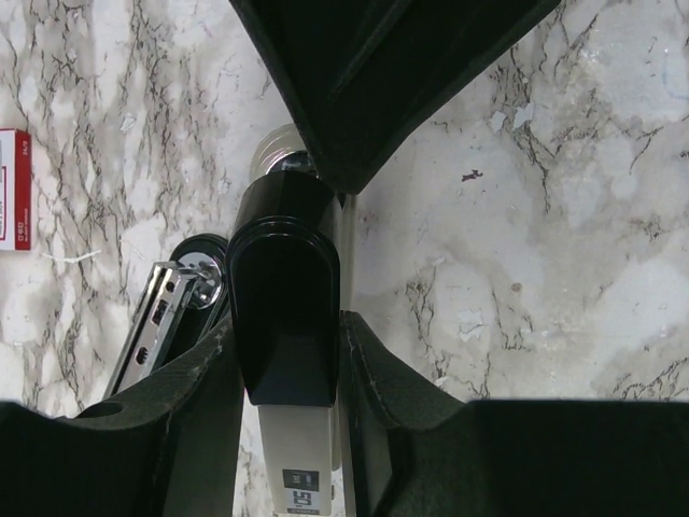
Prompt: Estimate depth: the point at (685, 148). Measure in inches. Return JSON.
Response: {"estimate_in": 8}

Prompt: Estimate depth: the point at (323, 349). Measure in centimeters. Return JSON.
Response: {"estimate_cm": 13}

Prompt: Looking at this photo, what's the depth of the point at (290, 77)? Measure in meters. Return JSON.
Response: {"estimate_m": 0.11}

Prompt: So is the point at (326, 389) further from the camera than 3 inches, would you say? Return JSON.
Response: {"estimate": true}

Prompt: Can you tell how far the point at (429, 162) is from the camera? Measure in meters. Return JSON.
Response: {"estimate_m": 0.22}

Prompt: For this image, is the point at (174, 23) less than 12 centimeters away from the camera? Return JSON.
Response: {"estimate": false}

